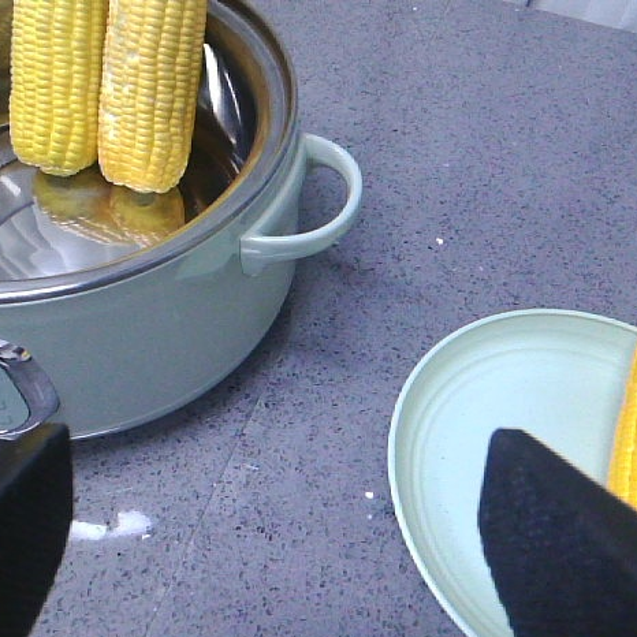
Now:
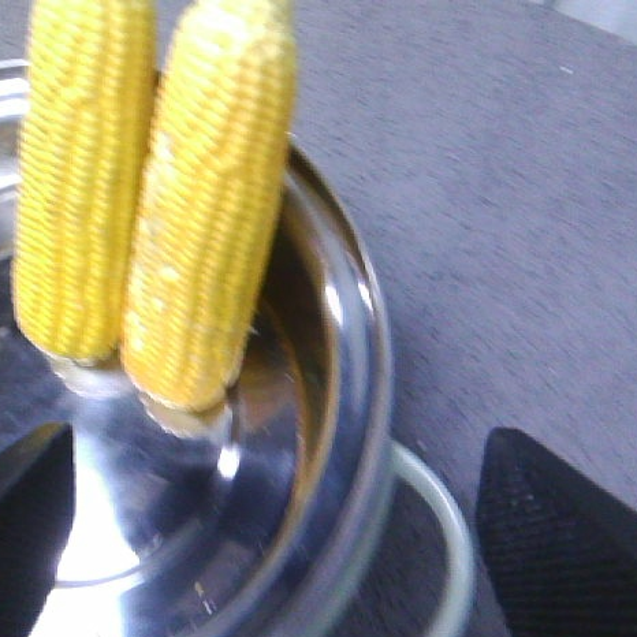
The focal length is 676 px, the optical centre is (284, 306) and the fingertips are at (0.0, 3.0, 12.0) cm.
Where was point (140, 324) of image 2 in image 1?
[113, 116]
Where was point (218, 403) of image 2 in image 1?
[174, 187]
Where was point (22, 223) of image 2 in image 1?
[18, 45]
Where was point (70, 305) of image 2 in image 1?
[58, 111]
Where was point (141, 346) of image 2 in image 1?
[115, 135]
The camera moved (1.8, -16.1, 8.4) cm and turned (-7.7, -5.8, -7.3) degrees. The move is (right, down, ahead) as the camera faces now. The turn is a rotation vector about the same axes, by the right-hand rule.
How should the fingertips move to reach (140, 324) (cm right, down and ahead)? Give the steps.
Same point in image 1: (113, 116)
Lens distortion: small
Corrected for the turn = (113, 116) rotated by (7.7, 5.8, 7.3) degrees = (209, 1)
Parallax in y = 1 - 324 = -323 px
Pixels from centre = 1 - 306 = -305 px
Depth = (focal length * move down - pixels from centre * move ahead) / parallax = (676 * (-16.1) - (-305) * 8.4) / (-323) = (-10883.6 - (-2562)) / (-323) = -8321.6 / (-323) = 25.8 cm
Right of the camera = (x - centre x) * depth / focal length = (140 - 284) * 25.8 / 676 = -5.5 cm
Down from the camera = (y - centre y) * depth / focal length = (324 - 306) * 25.8 / 676 = 0.7 cm
From the fingertips = (right, down, depth) - fingertips = (-5.5, 0.7, 25.8) - (0.0, 3.0, 12.0) = (-5.5, -2.3, 13.8) cm
Is that point where the fingertips would close? no
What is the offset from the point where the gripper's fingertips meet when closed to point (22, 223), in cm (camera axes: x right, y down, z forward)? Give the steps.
Same point in image 1: (18, 45)
Lens distortion: small
Corrected for the turn = (18, 45) rotated by (7.7, 5.8, 7.3) degrees = (121, -84)
Parallax in y = -84 - 223 = -307 px
Pixels from centre = -84 - 306 = -390 px
Depth = (focal length * move down - pixels from centre * move ahead) / parallax = (676 * (-16.1) - (-390) * 8.4) / (-307) = (-10883.6 - (-3276)) / (-307) = -7607.6 / (-307) = 24.8 cm
Right of the camera = (x - centre x) * depth / focal length = (22 - 284) * 24.8 / 676 = -9.6 cm
Down from the camera = (y - centre y) * depth / focal length = (223 - 306) * 24.8 / 676 = -3.0 cm
From the fingertips = (right, down, depth) - fingertips = (-9.6, -3.0, 24.8) - (0.0, 3.0, 12.0) = (-9.6, -6.0, 12.8) cm
Is that point where the fingertips would close? no
